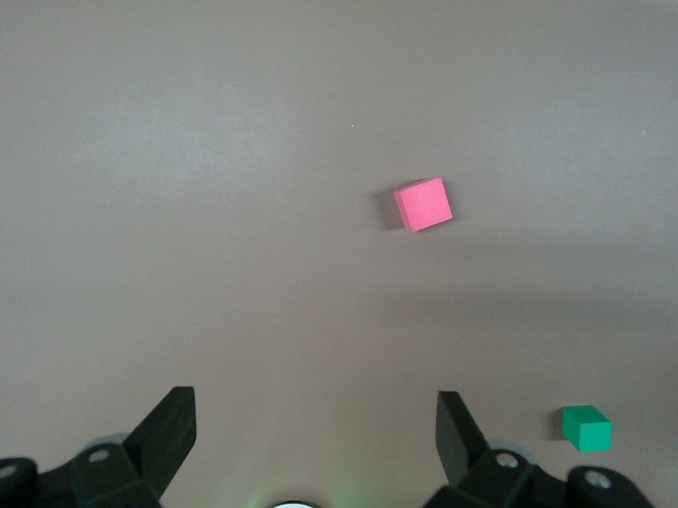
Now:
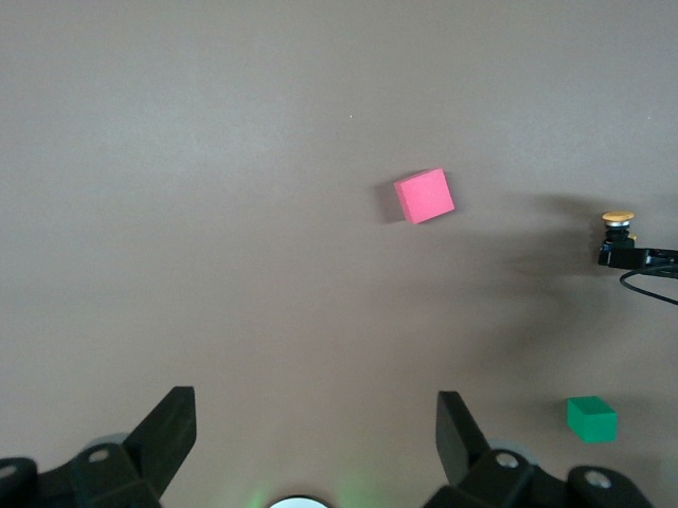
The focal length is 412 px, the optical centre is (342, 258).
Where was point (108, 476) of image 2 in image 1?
on the gripper
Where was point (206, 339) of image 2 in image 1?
[205, 342]
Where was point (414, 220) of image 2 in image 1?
[413, 228]
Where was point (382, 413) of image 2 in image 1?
[379, 419]
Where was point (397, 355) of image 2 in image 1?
[395, 361]
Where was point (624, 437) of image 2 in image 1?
[619, 447]
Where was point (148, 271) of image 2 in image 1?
[150, 274]
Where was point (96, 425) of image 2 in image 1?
[94, 427]
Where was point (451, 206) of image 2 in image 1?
[450, 215]
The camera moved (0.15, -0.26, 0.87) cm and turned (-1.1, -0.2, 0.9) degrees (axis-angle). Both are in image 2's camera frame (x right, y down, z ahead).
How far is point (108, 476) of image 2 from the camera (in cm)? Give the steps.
Match in image 1: it moves with the camera, so can't triangulate
Depth ~ 9.7 cm
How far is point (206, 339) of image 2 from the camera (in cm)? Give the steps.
Match in image 1: (205, 342)
Lens distortion: small
Corrected for the turn = (205, 342) rotated by (1.1, 0.2, -0.9) degrees = (208, 336)
Shift in y = 336 - 339 = -3 px, too small to triangulate
Depth ~ 65.0 cm
